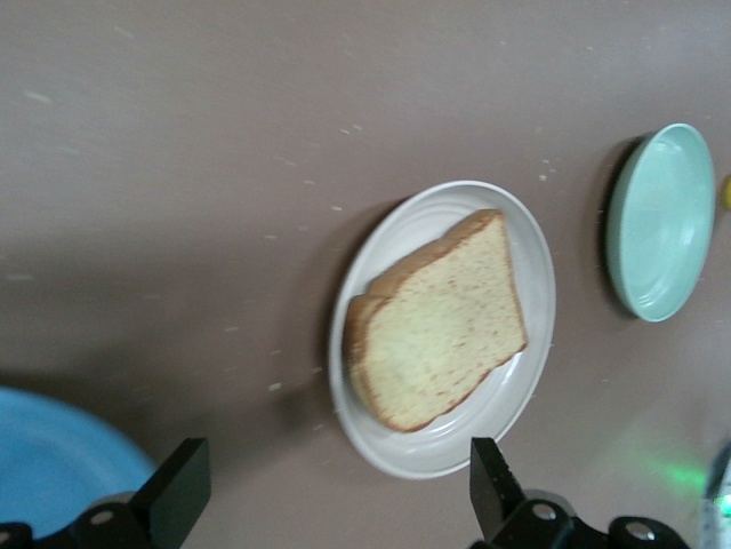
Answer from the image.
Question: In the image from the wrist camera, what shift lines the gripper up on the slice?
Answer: Right by 0.06 m, up by 0.02 m

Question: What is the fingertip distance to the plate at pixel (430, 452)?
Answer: 0.17 m

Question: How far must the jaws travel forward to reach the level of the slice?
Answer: 0.13 m

